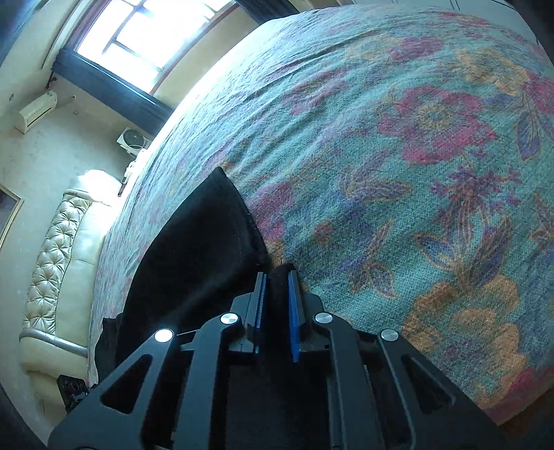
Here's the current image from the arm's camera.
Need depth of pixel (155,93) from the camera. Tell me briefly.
The z-distance from the camera to pixel (155,93) is 234.9 cm.

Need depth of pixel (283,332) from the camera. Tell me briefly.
The z-distance from the camera to pixel (283,332) is 11.7 cm.

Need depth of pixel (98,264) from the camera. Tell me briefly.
The z-distance from the camera to pixel (98,264) is 118.7 cm.

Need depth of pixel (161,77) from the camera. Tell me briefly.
The z-distance from the camera to pixel (161,77) is 221.2 cm.

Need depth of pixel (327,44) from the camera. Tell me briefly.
The z-distance from the camera to pixel (327,44) is 28.6 cm.

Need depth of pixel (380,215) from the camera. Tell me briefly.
The z-distance from the camera to pixel (380,215) is 12.9 cm.

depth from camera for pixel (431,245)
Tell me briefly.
Along the camera's viewing axis, pixel (431,245) is 10.0 cm out.

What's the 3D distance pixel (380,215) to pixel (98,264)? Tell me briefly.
The distance of pixel (380,215) from pixel (98,264) is about 182.5 cm.

